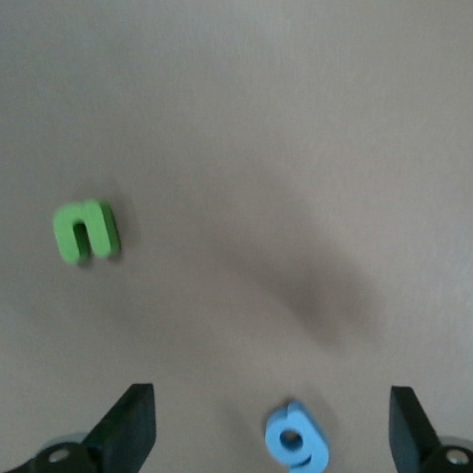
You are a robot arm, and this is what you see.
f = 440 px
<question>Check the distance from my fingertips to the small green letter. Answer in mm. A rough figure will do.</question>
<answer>Roughly 113 mm</answer>
